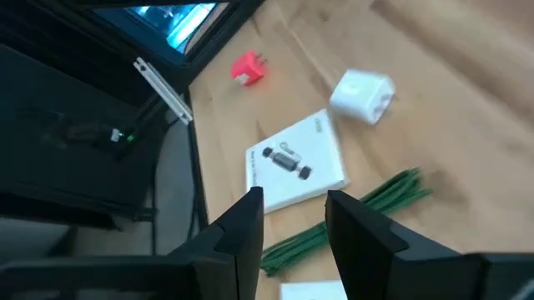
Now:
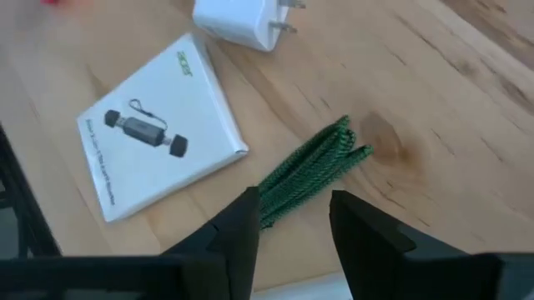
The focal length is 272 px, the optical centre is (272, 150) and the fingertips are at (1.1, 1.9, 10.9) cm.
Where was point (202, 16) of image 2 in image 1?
[335, 100]
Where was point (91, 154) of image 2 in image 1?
[249, 171]
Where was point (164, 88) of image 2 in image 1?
[303, 138]
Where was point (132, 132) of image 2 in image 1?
[278, 161]
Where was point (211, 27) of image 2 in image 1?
[339, 107]
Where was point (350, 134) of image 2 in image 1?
[418, 179]
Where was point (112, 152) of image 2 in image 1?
[263, 172]
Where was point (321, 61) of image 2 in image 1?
[406, 133]
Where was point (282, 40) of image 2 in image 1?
[382, 119]
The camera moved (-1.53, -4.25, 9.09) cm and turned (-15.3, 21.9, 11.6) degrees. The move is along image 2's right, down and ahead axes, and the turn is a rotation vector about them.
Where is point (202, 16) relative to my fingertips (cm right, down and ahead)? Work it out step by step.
Same point in image 1: (335, 100)
Lens distortion: small
With the camera's turn undone = (335, 100) rotated by (15.3, -21.9, -11.6) degrees = (210, 17)
Parallax in x = 210 - 202 = 8 px, too small to triangulate
Depth ≈ 15.0 cm
Right of the camera = (x - centre x) * depth / focal length = (202 - 272) * 15.0 / 272 = -3.9 cm
Down from the camera = (y - centre y) * depth / focal length = (16 - 150) * 15.0 / 272 = -7.4 cm
From the fingertips = (right, down, depth) - fingertips = (-3.9, -7.4, 15.0) - (1.1, 1.9, 10.9) = (-5.0, -9.3, 4.1) cm
Between the fingers? no
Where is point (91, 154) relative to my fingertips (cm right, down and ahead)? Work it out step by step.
Same point in image 1: (249, 171)
Lens distortion: small
With the camera's turn undone = (249, 171) rotated by (15.3, -21.9, -11.6) degrees = (132, 112)
Parallax in y = 112 - 154 = -42 px
Pixels from centre = 112 - 150 = -38 px
Depth = (focal length * move down - pixels from centre * move ahead) / parallax = (272 * (-4.25) - (-38) * 9.09) / (-42) = (-1156 - (-345.42)) / (-42) = -810.58 / (-42) = 19.3 cm
Right of the camera ≈ -13.0 cm
Down from the camera ≈ 0.3 cm
From the fingertips = (right, down, depth) - fingertips = (-13.0, 0.3, 19.3) - (1.1, 1.9, 10.9) = (-14.1, -1.6, 8.4) cm
Between the fingers? no
